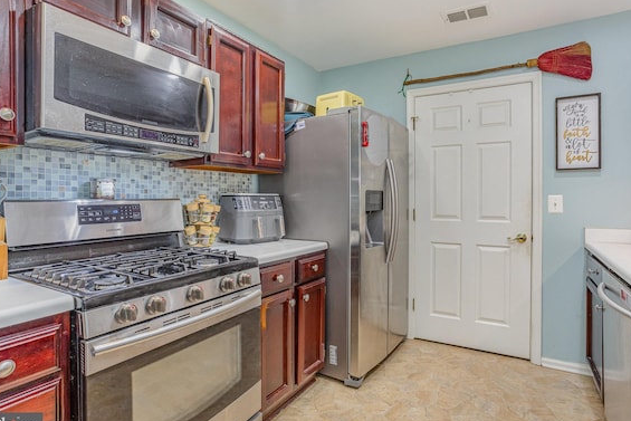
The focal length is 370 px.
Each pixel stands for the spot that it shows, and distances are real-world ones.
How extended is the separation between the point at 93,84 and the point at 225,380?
1293 mm

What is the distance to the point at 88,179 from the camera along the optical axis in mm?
1800

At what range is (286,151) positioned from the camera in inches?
102

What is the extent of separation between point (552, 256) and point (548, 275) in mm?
139

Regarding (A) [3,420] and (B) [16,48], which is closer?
(A) [3,420]

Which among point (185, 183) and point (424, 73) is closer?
point (185, 183)

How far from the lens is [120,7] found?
1569mm

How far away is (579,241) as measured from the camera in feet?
8.39

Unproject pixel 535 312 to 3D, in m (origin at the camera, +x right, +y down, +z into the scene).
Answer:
(1.59, 0.73, 2.71)

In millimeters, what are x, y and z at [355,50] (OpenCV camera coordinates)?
(334, -1326, 3062)

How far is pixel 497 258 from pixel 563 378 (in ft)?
2.84

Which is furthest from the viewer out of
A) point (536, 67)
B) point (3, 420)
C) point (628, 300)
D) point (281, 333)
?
point (536, 67)

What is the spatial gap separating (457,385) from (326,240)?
1.24 meters

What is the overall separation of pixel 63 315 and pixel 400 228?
7.36 ft

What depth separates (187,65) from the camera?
1.80 meters

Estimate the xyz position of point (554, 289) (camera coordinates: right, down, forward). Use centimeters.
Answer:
(170, 56, 265)

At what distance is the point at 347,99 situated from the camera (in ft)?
9.03

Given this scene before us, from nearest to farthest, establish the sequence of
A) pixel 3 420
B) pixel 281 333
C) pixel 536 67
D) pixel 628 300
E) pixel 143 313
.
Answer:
pixel 3 420 < pixel 143 313 < pixel 628 300 < pixel 281 333 < pixel 536 67

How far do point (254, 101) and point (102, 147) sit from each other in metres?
0.93

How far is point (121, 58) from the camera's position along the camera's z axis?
1530 millimetres

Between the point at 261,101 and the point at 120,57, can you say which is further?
the point at 261,101

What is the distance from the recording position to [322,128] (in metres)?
2.42

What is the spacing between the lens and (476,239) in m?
2.90
